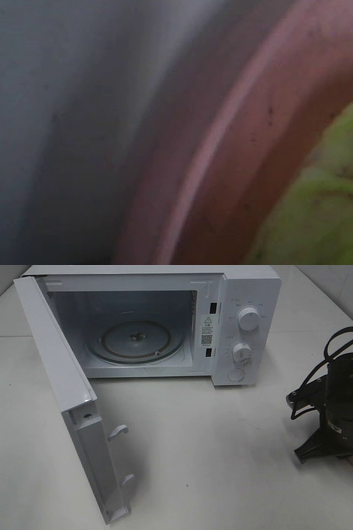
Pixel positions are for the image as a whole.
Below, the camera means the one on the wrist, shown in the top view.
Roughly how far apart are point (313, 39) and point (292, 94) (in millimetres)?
13

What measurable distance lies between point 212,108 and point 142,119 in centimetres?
3.1

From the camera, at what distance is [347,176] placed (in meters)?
0.13

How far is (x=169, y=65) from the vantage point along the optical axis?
12.8 cm

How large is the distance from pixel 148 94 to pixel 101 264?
0.04 metres

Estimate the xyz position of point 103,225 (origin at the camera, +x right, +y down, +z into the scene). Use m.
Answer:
(-0.017, 0.021, 0.124)

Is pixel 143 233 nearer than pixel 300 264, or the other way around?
pixel 143 233

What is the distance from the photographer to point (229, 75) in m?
0.10

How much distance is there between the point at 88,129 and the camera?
0.389 feet

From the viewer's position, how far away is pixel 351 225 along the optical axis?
0.13 metres

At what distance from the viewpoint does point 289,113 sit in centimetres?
13.3

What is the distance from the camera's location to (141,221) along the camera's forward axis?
0.325 feet

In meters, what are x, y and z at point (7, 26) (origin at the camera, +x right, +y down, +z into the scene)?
(-0.033, -0.021, 0.105)

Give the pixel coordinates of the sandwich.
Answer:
(334, 260)

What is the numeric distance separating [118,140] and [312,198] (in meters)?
0.05

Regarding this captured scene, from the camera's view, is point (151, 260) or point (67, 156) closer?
point (151, 260)

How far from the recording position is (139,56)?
12.3 cm

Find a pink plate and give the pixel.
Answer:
[223, 137]
